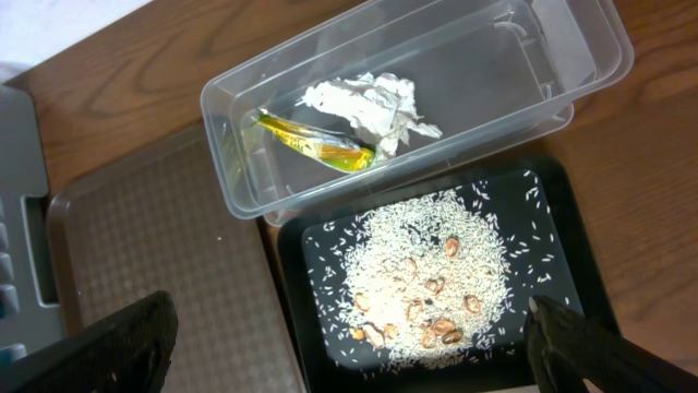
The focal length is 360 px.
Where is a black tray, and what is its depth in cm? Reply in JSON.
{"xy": [575, 287], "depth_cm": 31.7}
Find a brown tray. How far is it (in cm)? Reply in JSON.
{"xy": [146, 234], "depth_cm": 44.1}
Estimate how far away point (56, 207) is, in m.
0.473
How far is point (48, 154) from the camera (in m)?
0.495
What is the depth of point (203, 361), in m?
0.409
